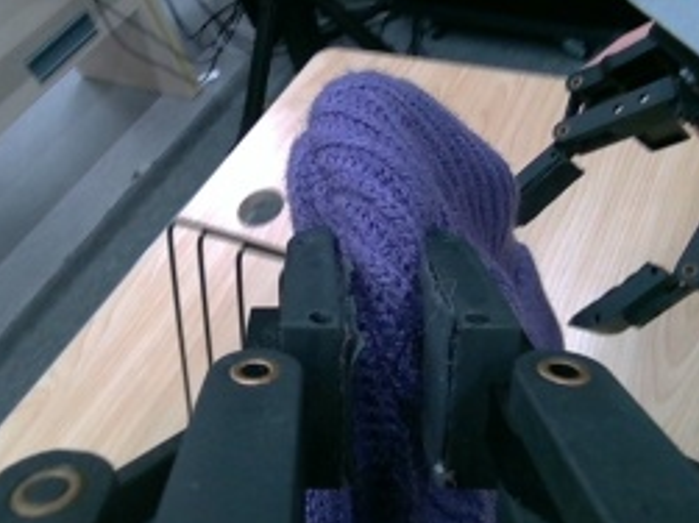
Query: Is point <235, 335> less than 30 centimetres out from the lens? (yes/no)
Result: no
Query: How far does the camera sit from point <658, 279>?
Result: around 22.3 centimetres
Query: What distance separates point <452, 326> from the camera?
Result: around 8.1 centimetres
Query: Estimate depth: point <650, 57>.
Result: around 23.8 centimetres
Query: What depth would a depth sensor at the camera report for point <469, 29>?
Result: around 165.0 centimetres
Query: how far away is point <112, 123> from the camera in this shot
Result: around 179.3 centimetres
